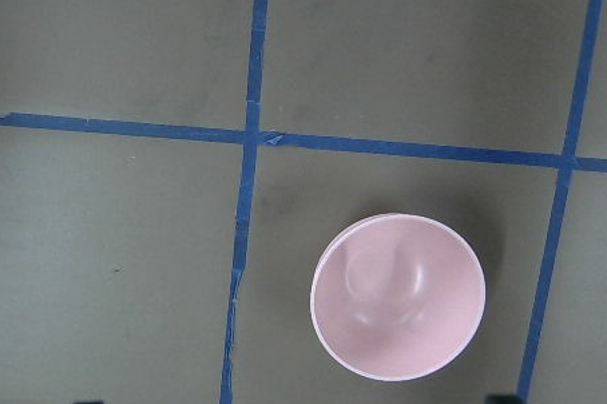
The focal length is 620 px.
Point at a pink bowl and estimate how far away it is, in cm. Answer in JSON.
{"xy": [397, 293], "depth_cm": 47.1}
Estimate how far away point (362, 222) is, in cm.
41.9
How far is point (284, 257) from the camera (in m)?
0.47
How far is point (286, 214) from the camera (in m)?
0.46
